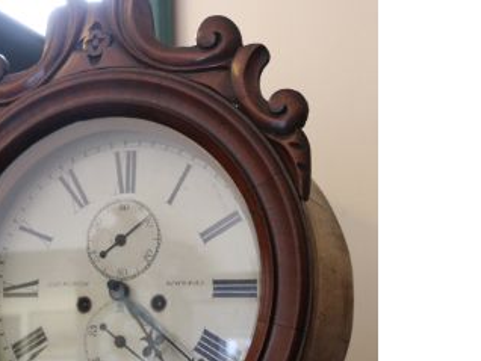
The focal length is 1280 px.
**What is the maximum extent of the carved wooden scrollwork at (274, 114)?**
0.5ft

